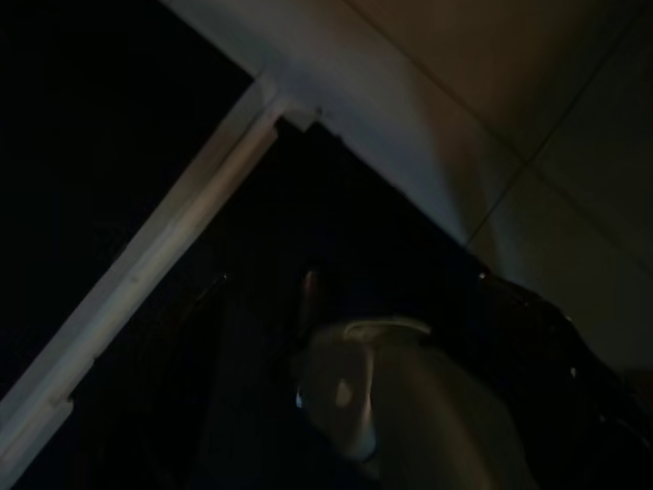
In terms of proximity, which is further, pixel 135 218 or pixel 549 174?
pixel 549 174

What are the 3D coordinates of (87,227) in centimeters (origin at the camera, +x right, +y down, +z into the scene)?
(-29.1, -2.1, 51.9)

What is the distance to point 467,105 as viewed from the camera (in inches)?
24.68

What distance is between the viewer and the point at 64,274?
51.5 centimetres

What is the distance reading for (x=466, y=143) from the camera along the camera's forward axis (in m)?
0.627

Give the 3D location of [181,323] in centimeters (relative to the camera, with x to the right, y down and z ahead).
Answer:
(-2.9, 1.5, 8.4)

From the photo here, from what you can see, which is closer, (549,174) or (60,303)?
(60,303)

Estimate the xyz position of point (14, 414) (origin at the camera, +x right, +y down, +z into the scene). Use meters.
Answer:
(-0.371, 0.202, 0.507)

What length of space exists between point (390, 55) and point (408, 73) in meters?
0.035

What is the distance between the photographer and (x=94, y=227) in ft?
1.709

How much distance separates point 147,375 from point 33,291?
0.541m

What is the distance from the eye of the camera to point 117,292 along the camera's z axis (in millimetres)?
530

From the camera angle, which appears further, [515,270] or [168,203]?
[515,270]

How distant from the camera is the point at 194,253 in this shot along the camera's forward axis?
55.2 centimetres

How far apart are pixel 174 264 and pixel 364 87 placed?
1.139 ft

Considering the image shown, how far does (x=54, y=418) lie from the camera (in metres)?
0.517

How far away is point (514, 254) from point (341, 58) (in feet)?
1.285

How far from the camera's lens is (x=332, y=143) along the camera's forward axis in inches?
22.72

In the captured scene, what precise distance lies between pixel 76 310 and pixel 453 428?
506 mm

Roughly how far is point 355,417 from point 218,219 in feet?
1.146

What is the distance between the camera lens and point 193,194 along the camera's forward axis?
0.544m
